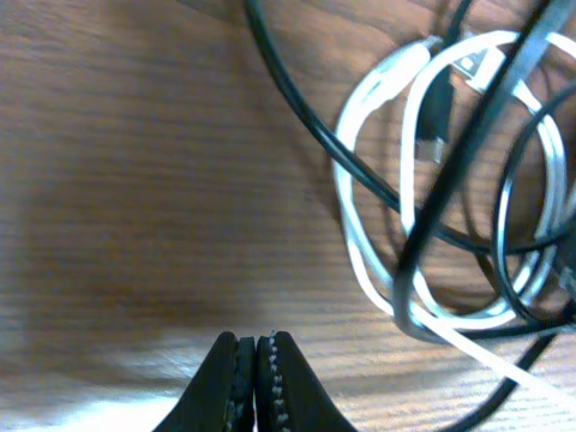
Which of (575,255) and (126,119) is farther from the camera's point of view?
(575,255)

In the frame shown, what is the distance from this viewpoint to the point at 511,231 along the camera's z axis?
15.8 cm

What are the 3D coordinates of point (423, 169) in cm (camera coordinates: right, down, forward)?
(4.7, -1.6, 14.1)

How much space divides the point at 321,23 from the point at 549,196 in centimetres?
11.3

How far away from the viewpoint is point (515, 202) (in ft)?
0.519

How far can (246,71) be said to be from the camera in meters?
0.116

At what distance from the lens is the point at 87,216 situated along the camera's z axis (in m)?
0.100

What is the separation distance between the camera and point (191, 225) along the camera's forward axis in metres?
0.111

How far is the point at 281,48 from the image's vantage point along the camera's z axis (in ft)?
0.392

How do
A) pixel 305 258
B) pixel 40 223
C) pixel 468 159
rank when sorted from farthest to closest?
pixel 468 159 → pixel 305 258 → pixel 40 223

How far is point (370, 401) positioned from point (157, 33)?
13.5cm

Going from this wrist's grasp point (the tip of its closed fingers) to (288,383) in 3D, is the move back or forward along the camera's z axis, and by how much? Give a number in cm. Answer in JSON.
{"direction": "back", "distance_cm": 2.6}

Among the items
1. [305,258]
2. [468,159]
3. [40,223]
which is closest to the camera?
[40,223]

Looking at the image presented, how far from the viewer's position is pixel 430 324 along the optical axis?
14.2cm

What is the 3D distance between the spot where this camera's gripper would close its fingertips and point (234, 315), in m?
0.023

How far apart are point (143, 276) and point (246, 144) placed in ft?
0.159

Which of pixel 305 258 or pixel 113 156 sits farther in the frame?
pixel 305 258

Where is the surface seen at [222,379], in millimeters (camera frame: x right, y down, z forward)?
(-12, 29, 68)

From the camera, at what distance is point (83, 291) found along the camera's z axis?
3.94 inches

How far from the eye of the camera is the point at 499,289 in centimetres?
15.4

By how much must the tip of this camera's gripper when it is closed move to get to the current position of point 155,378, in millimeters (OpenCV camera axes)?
(-29, 13, 13)

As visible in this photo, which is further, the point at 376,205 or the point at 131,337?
the point at 376,205

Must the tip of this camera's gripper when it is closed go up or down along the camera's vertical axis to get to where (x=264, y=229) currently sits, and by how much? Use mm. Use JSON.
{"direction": "up", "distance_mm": 30}

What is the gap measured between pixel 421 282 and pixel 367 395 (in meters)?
0.043

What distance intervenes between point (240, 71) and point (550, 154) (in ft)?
0.416

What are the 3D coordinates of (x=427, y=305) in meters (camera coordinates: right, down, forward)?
(0.049, 0.032, 0.143)
